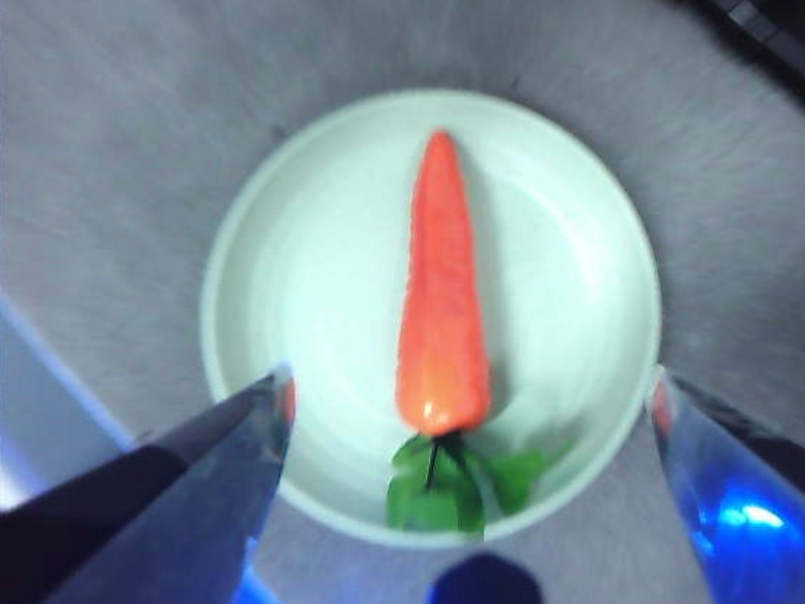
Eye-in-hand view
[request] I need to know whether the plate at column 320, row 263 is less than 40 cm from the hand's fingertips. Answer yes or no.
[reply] Yes.
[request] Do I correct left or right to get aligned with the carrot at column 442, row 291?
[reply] Left.
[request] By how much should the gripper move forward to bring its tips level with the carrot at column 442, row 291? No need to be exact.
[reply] Approx. 14 cm.
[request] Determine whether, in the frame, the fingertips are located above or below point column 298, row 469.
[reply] Above.
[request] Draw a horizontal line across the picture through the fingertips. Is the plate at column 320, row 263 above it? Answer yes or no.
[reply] Yes.
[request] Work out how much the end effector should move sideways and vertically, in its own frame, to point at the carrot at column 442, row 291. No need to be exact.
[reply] Left 1 cm, then down 4 cm.
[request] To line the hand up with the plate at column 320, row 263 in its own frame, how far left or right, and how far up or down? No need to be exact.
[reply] Left 7 cm, then down 4 cm.
